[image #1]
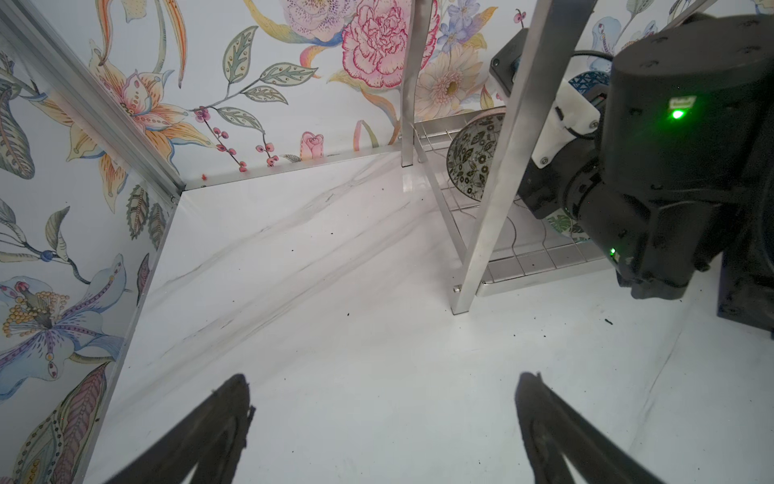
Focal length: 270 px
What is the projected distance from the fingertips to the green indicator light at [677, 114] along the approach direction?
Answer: around 6.3 cm
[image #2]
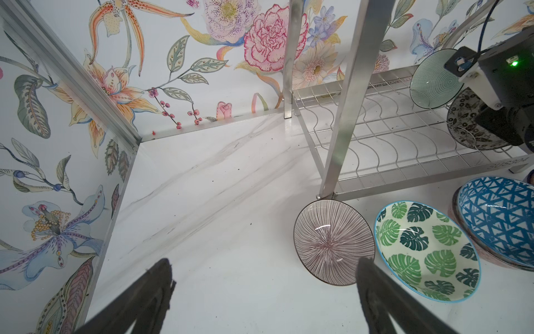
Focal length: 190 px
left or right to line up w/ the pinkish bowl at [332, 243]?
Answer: right
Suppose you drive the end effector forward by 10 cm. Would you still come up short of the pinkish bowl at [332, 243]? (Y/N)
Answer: Y
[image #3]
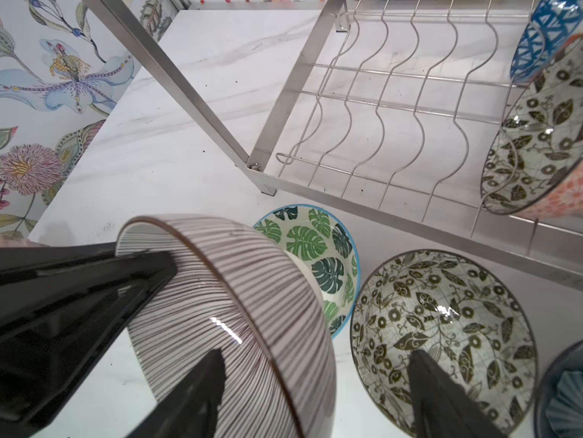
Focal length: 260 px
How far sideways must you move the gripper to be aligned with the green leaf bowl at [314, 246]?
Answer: 0.3 cm right
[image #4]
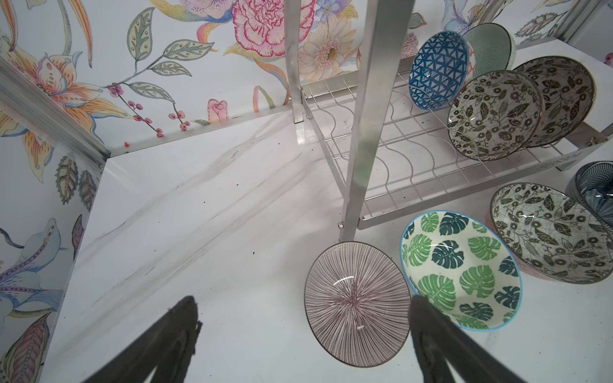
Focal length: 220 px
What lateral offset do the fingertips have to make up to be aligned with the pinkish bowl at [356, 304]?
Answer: 6.9 cm right
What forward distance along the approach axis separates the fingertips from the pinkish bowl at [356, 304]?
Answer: around 11.6 cm
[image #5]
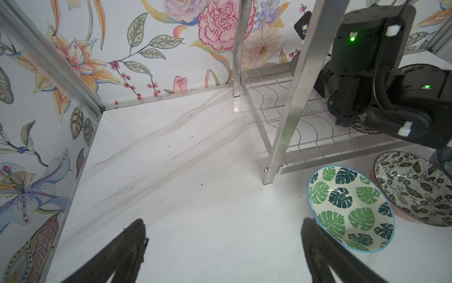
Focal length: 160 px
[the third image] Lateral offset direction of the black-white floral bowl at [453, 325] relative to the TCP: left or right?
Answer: right
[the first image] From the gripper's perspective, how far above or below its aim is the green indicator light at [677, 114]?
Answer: 7.9 cm up
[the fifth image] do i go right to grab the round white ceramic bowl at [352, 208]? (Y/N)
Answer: Y
